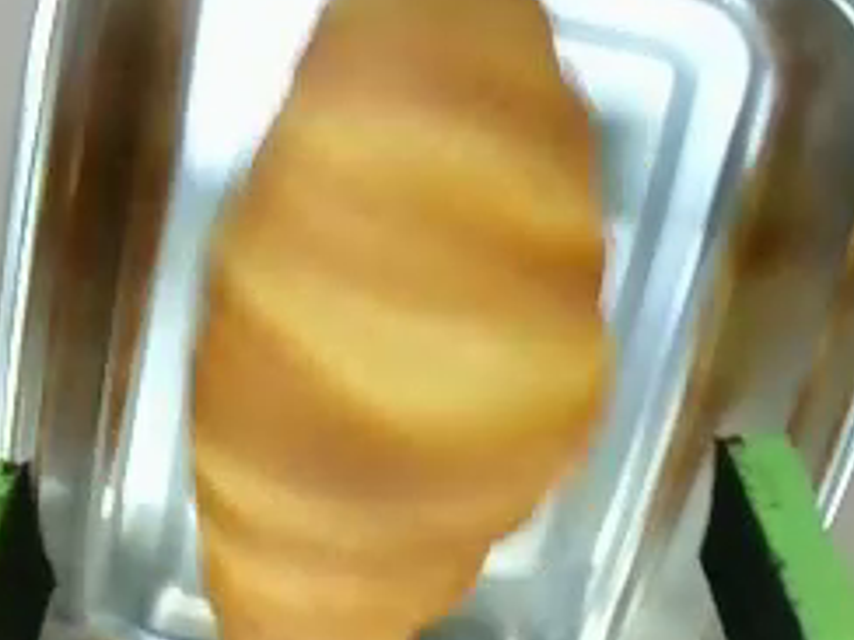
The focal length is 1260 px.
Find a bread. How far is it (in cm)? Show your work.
Location: (397, 292)
Edges: (208, 290), (606, 323)
Size in pixels = sqrt((606 - 208)^2 + (323 - 290)^2) = 399 px
True size: about 6.1 cm
Depth = focal length * true size / size in pixels = 1260 * 6.1 / 399 = 19.3 cm
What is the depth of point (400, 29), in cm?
18.0
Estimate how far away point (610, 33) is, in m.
0.215
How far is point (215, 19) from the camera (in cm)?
21.7
